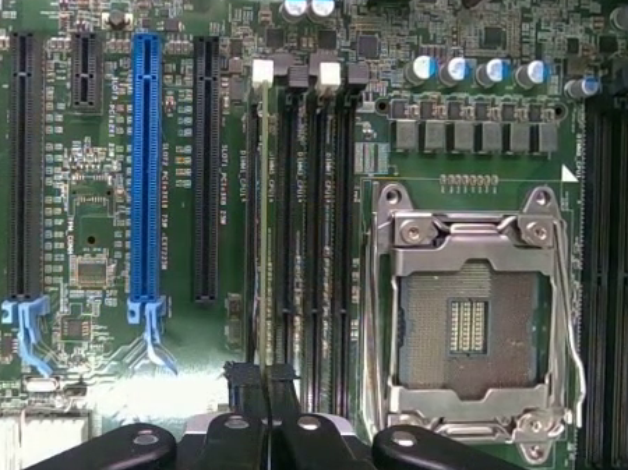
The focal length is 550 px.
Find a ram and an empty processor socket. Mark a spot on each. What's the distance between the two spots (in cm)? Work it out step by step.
Ram: pixel (265, 215), depth ≈ 19.1 cm
Empty processor socket: pixel (472, 321), depth ≈ 19.8 cm
Difference across the image ≈ 8.4 cm
Depth difference = 19.8 − 19.1 = 0.7 cm
Total distance = √(difference across the image² + depth difference²) = √(8.4² + 0.7²) = 8.4 cm
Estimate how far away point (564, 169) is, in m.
0.201
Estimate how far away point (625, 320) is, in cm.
20.1
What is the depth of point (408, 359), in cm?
19.6
